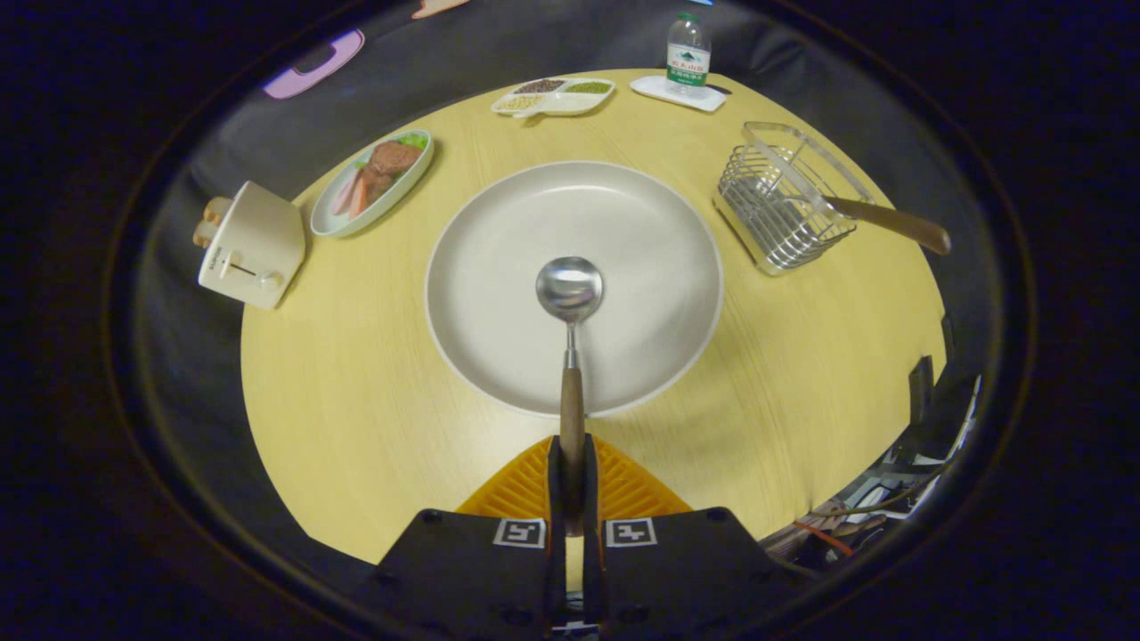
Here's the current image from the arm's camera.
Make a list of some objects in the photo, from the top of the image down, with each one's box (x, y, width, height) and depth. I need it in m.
- brown meat patty: [369, 141, 53, 37]; 0.238 m
- large white plate: [425, 161, 298, 255]; 0.198 m
- brown meat patty: [362, 166, 33, 39]; 0.231 m

